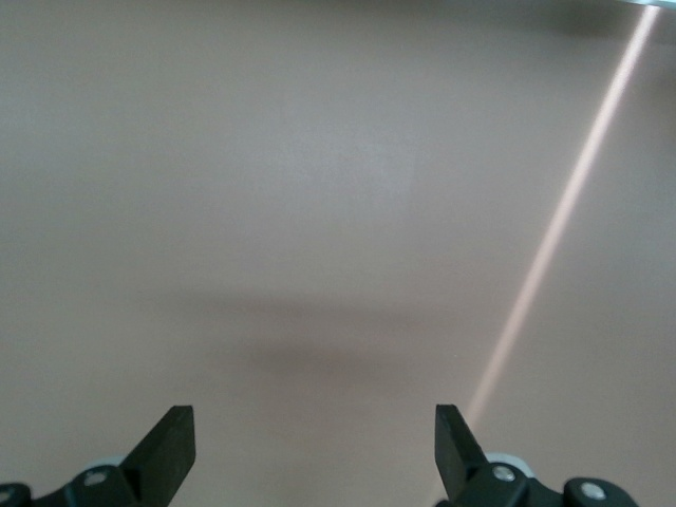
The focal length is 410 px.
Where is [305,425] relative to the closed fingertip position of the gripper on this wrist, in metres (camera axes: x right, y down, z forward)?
(-0.043, 0.187, 0.444)

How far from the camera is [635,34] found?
1.855 ft

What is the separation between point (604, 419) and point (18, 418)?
876 millimetres

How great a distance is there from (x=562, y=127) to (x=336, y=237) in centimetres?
35.6

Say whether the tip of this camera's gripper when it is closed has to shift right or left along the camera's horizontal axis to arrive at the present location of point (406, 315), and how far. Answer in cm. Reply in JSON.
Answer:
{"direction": "right", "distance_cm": 10.5}

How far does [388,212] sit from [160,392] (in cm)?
42.3

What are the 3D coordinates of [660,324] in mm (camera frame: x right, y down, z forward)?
(480, 100, 609)

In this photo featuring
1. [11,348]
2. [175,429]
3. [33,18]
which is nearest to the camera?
[175,429]

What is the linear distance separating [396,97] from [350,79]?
69 millimetres

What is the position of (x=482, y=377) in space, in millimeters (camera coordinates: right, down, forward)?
(210, 178, 609)

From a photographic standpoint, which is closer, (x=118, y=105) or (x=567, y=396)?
(x=118, y=105)

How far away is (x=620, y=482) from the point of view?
24.90 inches

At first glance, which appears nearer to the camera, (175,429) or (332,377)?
(175,429)

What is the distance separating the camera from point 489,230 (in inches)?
23.13

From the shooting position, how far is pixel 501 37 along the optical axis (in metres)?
0.56

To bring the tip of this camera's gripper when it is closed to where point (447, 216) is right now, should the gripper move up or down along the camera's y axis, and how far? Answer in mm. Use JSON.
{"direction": "up", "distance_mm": 122}

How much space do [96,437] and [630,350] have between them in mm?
808

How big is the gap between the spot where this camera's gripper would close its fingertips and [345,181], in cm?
44.5

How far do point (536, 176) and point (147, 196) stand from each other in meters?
0.55

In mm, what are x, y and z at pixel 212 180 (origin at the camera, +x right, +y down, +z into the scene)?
(-179, -109, 569)

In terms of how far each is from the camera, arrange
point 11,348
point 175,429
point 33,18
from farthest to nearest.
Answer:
point 11,348 → point 33,18 → point 175,429

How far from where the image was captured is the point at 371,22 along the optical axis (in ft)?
1.82

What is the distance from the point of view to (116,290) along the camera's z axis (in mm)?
580

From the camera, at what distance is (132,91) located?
21.78 inches

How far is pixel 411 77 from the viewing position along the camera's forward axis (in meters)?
0.56

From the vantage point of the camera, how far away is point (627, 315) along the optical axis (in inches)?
23.87

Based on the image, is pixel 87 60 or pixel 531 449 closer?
pixel 87 60
